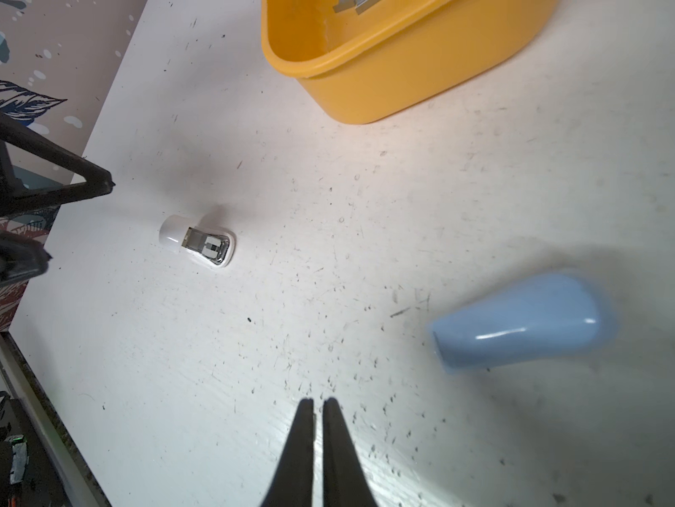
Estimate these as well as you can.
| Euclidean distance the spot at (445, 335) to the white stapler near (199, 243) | 20.6 cm |
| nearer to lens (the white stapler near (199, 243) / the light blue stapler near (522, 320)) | the light blue stapler |
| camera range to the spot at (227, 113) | 28.3 cm |
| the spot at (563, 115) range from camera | 14.5 cm |
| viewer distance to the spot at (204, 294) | 23.1 cm |
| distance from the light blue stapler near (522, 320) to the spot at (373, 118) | 13.9 cm |
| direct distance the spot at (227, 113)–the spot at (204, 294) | 17.5 cm |
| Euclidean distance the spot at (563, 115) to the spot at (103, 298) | 42.6 cm |
